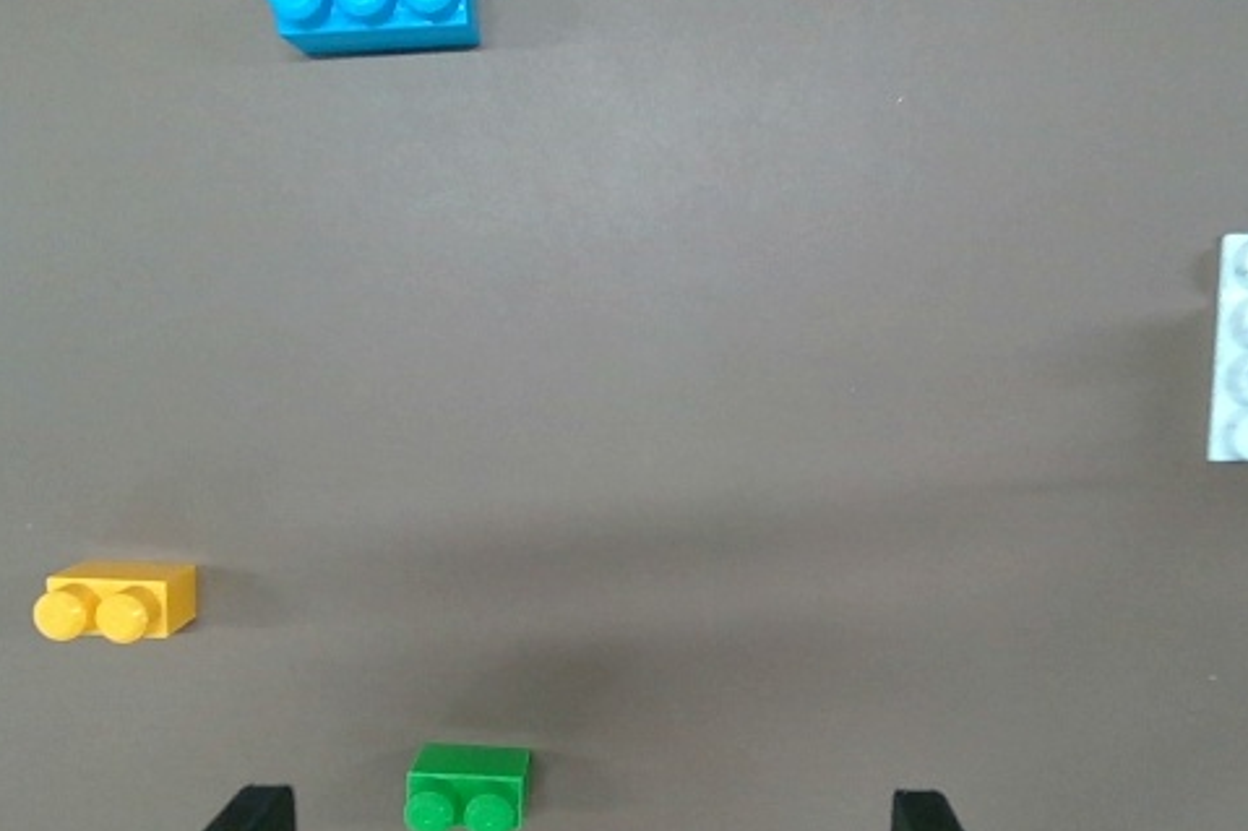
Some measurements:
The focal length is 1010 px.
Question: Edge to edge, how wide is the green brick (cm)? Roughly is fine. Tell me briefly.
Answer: Roughly 6 cm.

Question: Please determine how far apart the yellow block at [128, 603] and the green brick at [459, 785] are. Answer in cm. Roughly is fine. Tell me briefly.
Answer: Roughly 20 cm in a straight line.

